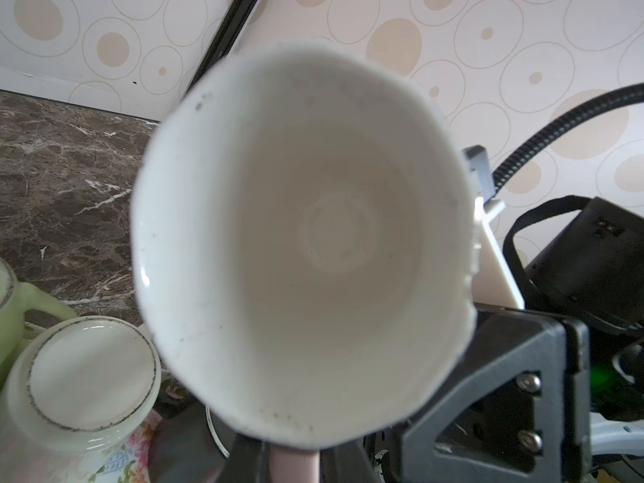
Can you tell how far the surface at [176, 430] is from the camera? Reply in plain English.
I'd estimate 197mm.

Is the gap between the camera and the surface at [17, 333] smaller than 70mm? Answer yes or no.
No.

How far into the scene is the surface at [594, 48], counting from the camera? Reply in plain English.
I'd say 493mm.

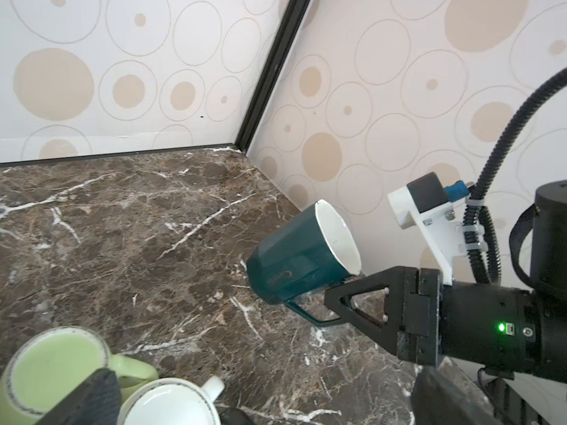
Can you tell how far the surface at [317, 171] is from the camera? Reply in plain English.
I'd estimate 715mm.

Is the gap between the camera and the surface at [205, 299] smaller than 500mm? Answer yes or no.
Yes.

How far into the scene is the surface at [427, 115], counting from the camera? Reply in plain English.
I'd say 560mm.

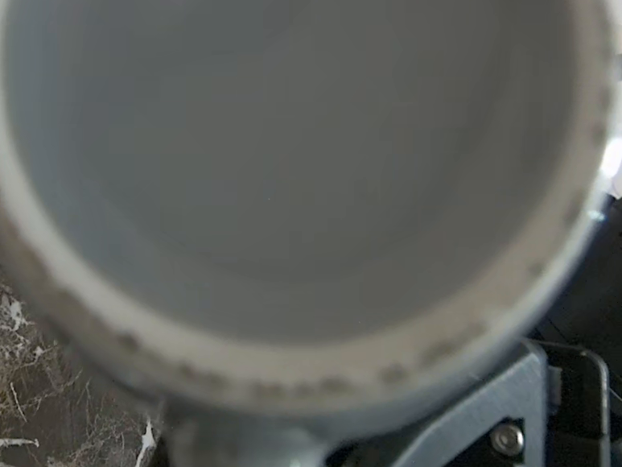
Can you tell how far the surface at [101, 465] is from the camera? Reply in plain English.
I'd estimate 425mm.

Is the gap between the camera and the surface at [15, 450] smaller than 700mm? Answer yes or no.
Yes.

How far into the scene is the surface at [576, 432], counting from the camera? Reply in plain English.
I'd say 166mm.

